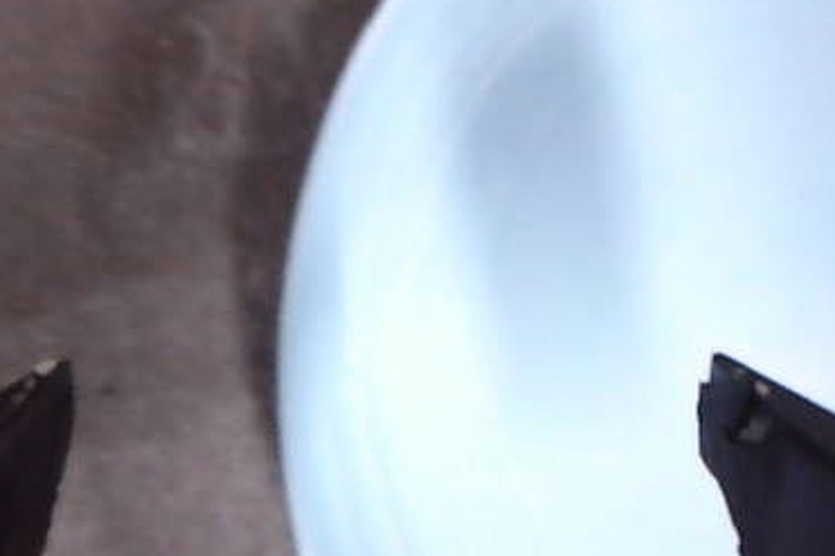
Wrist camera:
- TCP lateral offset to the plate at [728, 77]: right 62 mm
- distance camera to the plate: 188 mm
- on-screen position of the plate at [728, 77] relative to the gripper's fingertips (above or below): above
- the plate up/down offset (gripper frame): up 25 mm
